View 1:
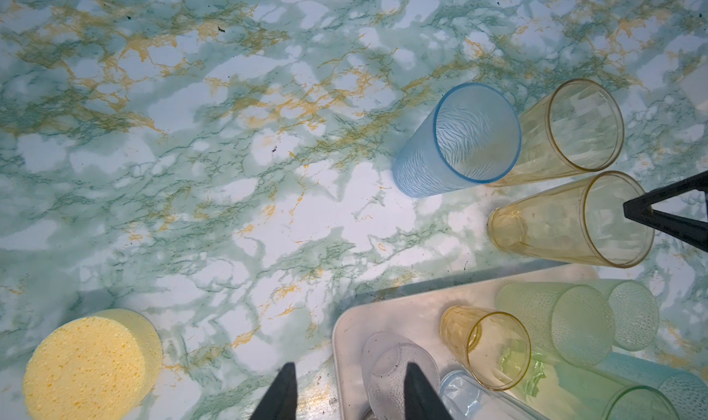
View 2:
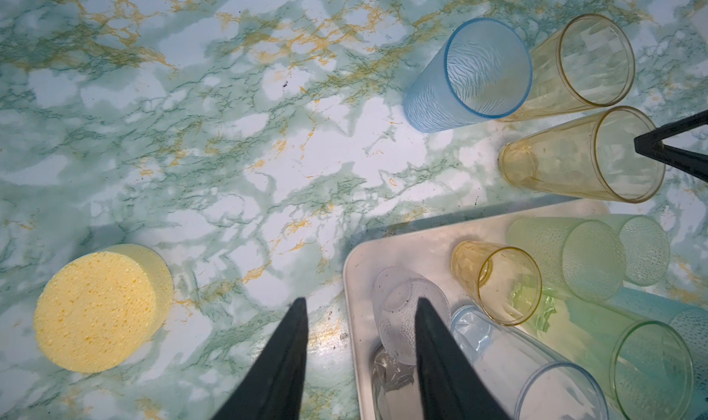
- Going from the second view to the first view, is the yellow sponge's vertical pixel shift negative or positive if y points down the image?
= positive
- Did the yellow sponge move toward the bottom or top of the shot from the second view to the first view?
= bottom
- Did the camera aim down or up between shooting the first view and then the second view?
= down
